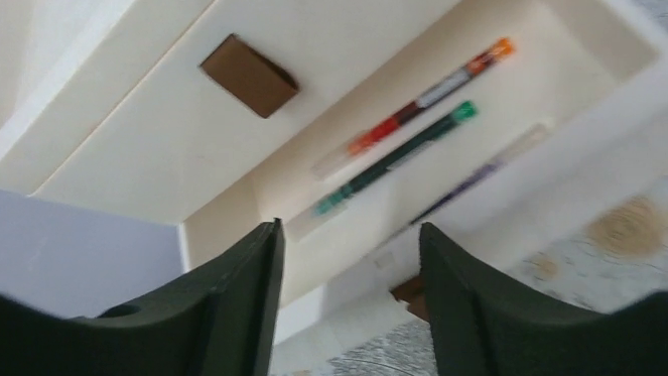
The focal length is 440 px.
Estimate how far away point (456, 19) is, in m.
0.251
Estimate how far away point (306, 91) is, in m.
0.193
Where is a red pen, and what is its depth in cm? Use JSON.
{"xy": [364, 141], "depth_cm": 26.8}
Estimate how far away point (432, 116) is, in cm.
25.0
